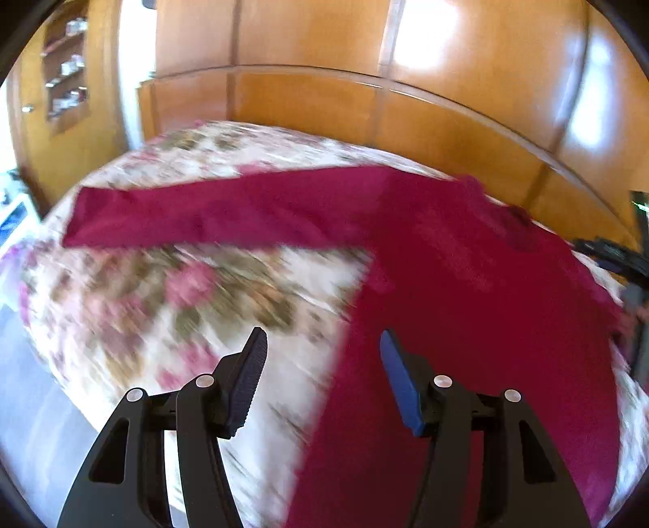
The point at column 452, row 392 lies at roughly 7 centimeters from the camera.
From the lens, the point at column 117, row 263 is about 20 centimeters away.
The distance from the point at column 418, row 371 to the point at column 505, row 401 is 4 centimeters.
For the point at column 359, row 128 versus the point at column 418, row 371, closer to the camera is the point at column 418, row 371.
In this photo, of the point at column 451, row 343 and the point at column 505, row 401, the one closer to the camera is the point at column 505, row 401.
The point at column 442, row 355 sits 18 centimeters from the camera.
